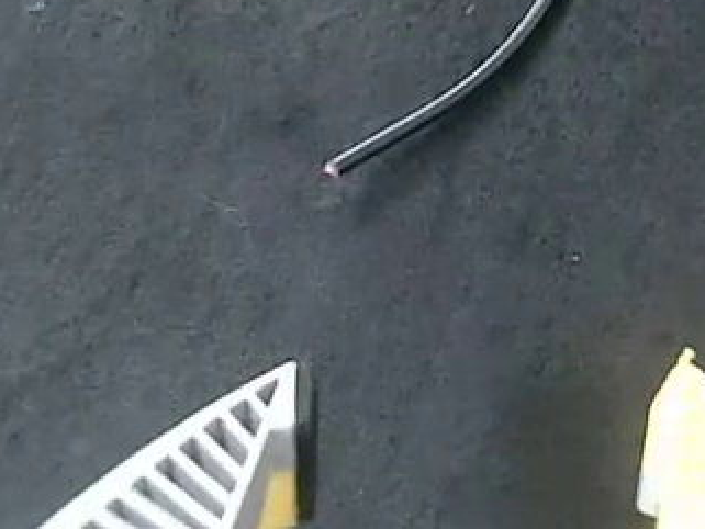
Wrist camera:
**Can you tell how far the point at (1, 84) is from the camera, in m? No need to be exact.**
0.20 m from the camera.

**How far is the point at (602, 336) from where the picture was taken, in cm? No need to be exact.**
About 17 cm.

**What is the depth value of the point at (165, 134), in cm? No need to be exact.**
Roughly 19 cm from the viewpoint.

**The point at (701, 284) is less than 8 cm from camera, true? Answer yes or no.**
no

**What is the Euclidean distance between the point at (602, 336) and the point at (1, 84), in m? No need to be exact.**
I'd say 0.13 m.

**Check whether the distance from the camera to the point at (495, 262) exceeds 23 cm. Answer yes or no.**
no

